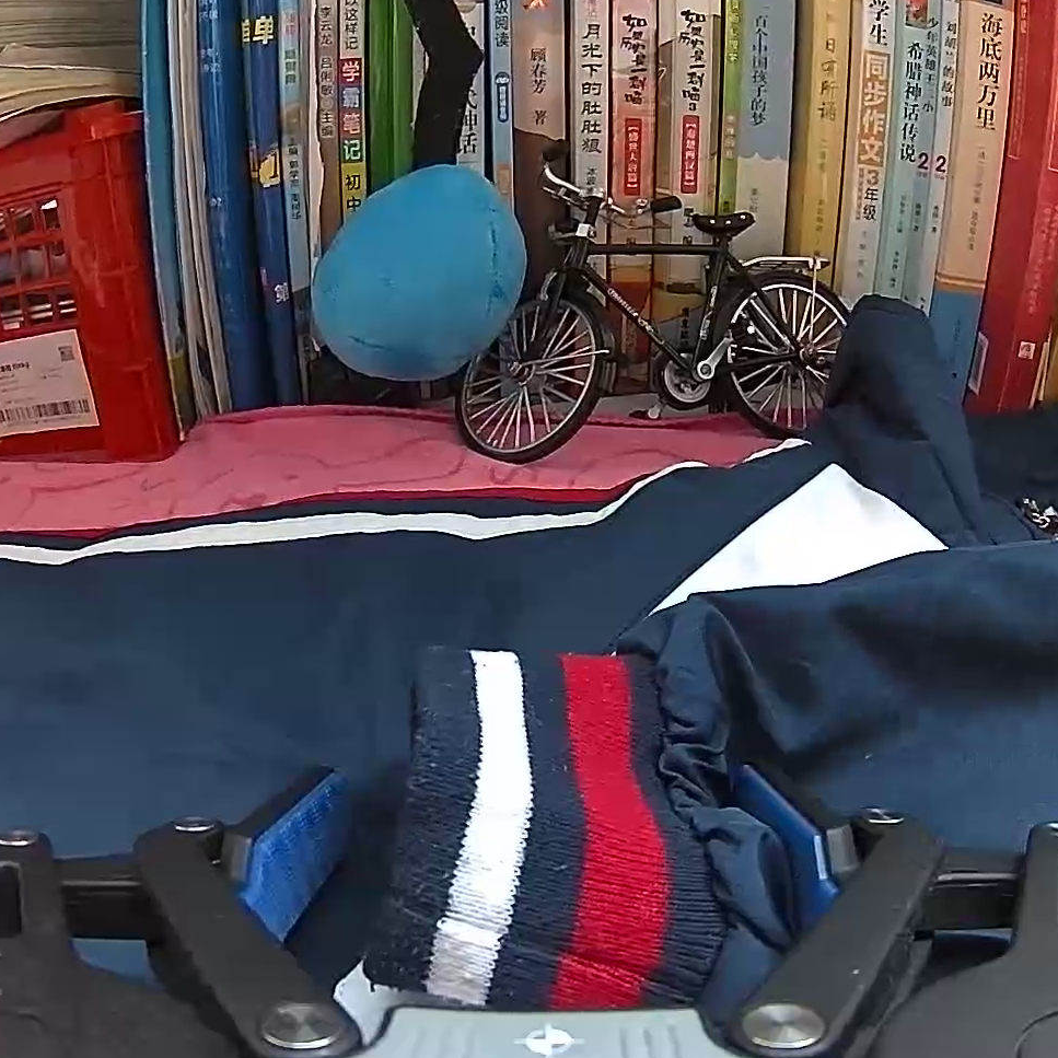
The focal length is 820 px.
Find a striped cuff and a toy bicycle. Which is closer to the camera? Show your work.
Striped cuff: at (491, 902), depth ≈ 11.6 cm
Toy bicycle: at (770, 328), depth ≈ 29.3 cm
Depths: 11.6 < 29.3
Answer: striped cuff
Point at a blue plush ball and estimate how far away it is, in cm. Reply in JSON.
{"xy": [418, 279], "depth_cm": 24.4}
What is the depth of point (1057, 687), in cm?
15.6
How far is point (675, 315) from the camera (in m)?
0.296
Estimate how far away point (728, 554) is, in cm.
20.0
